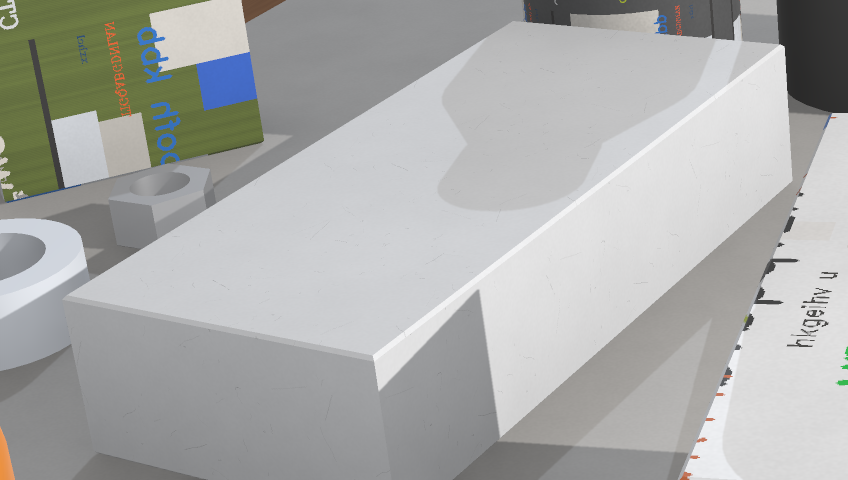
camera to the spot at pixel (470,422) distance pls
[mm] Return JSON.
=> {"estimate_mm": 442}
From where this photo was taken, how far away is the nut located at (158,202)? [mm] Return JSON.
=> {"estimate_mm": 564}
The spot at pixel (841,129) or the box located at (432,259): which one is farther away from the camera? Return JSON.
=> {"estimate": "box located at (432,259)"}
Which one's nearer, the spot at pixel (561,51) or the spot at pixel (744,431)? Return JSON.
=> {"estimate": "spot at pixel (744,431)"}
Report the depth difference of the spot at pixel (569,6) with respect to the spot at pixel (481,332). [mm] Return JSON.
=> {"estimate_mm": 137}
